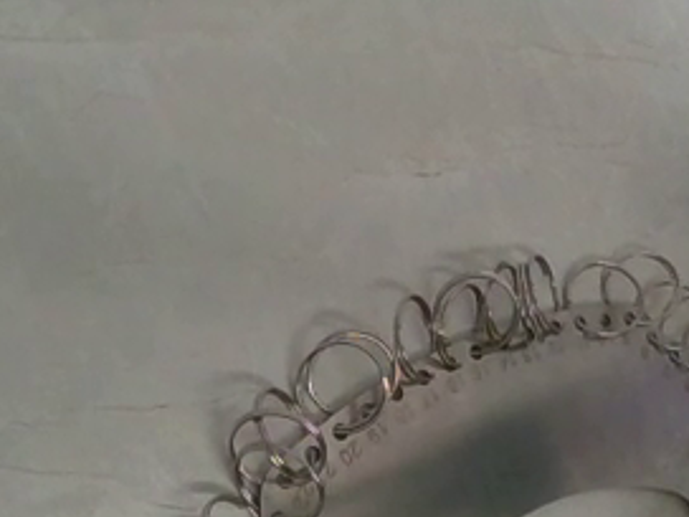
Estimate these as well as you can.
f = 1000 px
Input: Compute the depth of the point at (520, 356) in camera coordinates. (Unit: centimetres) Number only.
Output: 27.6
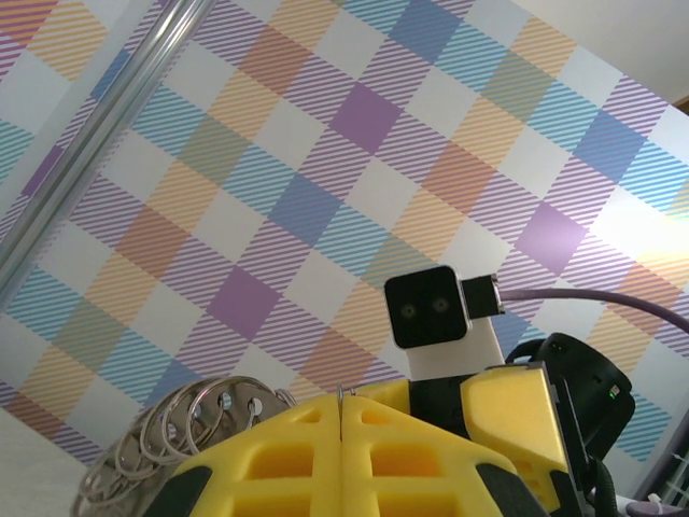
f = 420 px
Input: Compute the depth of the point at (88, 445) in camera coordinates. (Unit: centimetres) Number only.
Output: 65.3
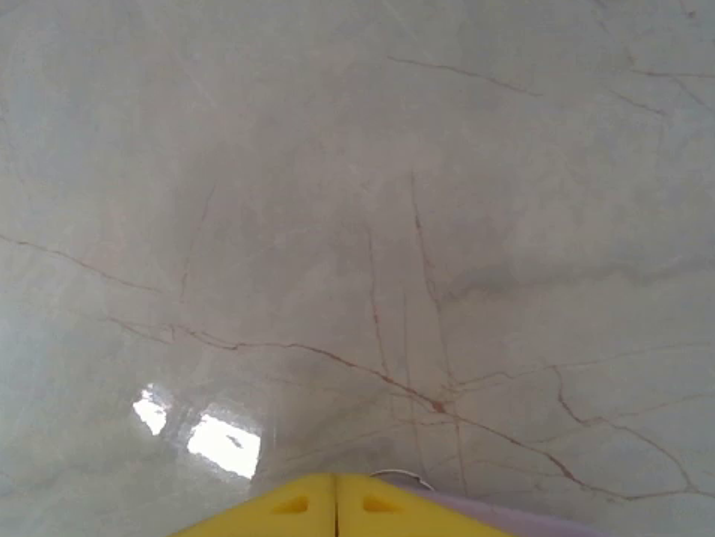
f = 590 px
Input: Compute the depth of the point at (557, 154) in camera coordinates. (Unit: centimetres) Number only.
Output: 9.1
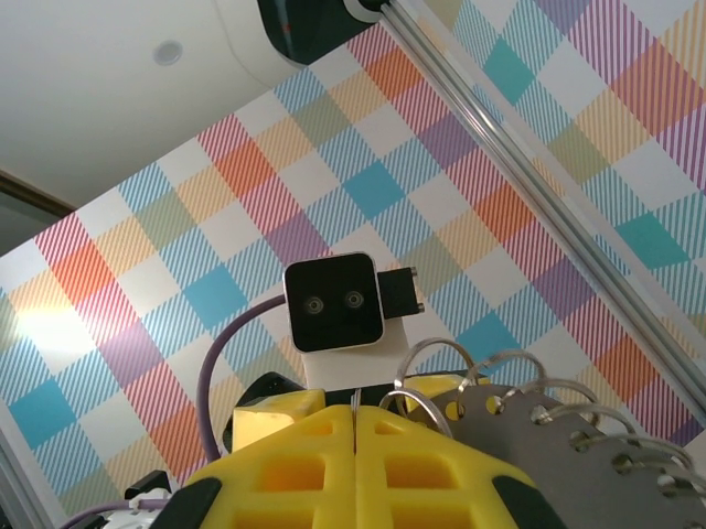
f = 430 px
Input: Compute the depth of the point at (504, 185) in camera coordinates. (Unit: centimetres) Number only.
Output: 82.0
